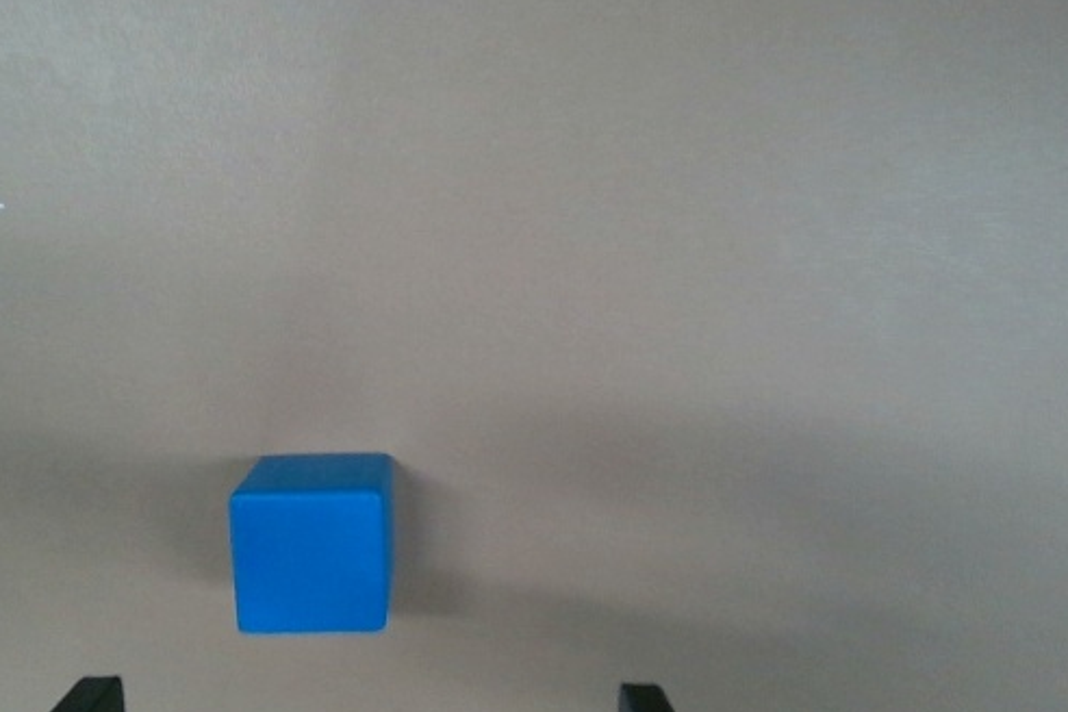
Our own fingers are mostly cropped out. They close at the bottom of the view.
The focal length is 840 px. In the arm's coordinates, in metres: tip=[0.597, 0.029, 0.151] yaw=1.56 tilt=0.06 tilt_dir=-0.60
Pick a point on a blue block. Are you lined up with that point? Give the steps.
Blue block: pixel (307, 515)
Going straight down, the gripper lands at: (414, 494)
Error right in the image ≈ -0.032 m
Error up in the image ≈ 0.007 m (measured in the arm's xy plane; from this camera angle, the point appears below the landing spot)
Image right, in the arm's axes = (cos(yaw), sin(yaw)) = (cos(1.56), sin(1.56)) = (0.011, 1.000)
Image up, in the arm's axes = (-sin(yaw), cos(yaw)) = (-1.000, 0.011)
Move = error right · image right + error up · image up = -0.032 · (0.011, 1.000) + 0.007 · (-1.000, 0.011) = (-0.007, -0.032) m
Goal = tip + move = (0.597, 0.029) + (-0.007, -0.032) = (0.590, -0.003) m
Length of the move = √((-0.007)² + (-0.032)²) = 0.033 m
Lined up (within 0.02 m)? 0.033 ≥ 0.02, so no
